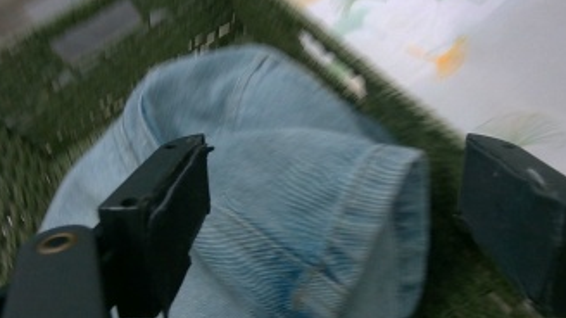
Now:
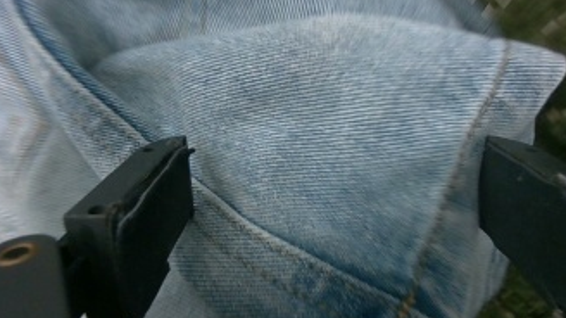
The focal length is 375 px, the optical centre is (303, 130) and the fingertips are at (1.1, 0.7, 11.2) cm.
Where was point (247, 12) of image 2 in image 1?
[255, 129]
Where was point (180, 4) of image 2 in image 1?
[221, 125]
